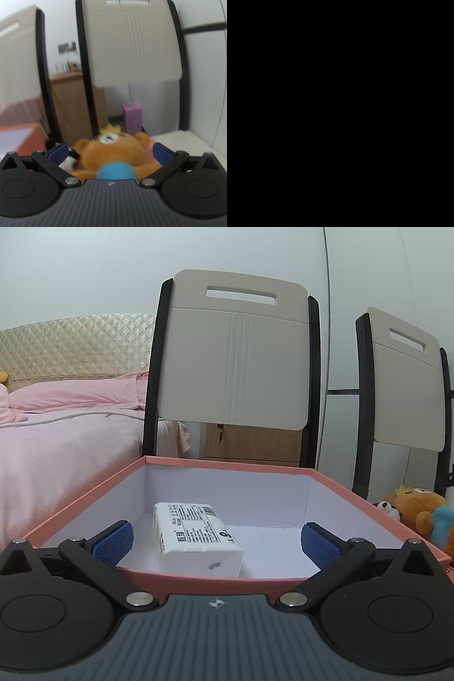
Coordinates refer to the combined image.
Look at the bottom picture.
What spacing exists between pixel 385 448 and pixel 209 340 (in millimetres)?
787

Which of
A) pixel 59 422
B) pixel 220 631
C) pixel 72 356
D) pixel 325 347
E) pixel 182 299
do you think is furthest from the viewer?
pixel 325 347

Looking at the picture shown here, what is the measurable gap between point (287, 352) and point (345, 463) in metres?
0.874

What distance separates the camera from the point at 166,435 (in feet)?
2.614

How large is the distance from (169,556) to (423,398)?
677mm

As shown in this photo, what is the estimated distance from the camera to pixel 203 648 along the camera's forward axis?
4.2cm

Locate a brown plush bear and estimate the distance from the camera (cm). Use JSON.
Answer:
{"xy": [436, 524], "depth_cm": 29.7}

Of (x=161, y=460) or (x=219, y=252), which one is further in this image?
(x=219, y=252)

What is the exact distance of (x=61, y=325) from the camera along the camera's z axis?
105.6 cm

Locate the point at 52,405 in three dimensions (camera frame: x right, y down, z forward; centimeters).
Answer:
(-61.2, -17.6, 76.3)

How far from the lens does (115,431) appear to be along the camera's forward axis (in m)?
0.427

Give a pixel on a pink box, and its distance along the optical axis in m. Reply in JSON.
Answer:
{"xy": [86, 502], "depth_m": 0.215}

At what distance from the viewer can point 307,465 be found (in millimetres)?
504

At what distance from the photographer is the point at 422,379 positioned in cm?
52.0

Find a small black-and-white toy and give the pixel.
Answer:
(388, 508)

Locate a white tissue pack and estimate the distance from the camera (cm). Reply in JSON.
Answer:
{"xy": [196, 538], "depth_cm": 27.1}

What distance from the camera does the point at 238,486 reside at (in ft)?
1.470

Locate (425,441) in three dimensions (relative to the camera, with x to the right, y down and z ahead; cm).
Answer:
(51.4, -3.5, 53.2)

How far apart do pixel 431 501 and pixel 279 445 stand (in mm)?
667

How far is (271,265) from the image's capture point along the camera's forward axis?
121.8 centimetres

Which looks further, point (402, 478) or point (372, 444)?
point (402, 478)
